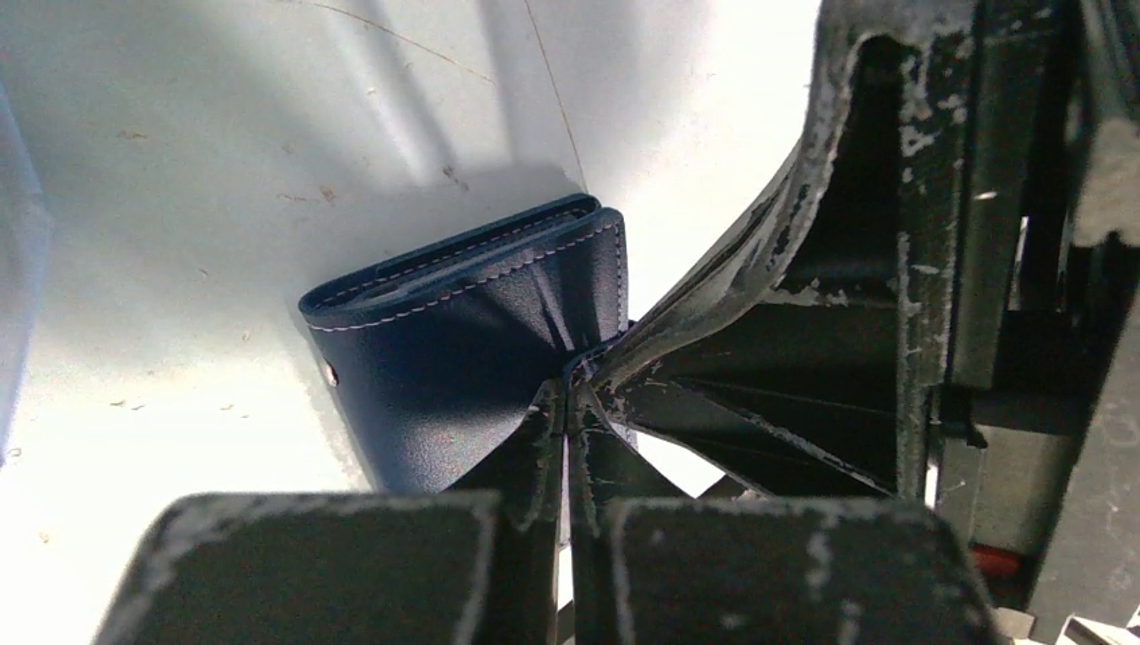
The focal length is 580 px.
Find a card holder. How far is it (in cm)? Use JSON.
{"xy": [457, 323], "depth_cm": 12.4}
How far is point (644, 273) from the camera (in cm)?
17.3
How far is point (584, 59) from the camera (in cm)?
13.1
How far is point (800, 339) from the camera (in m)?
0.100
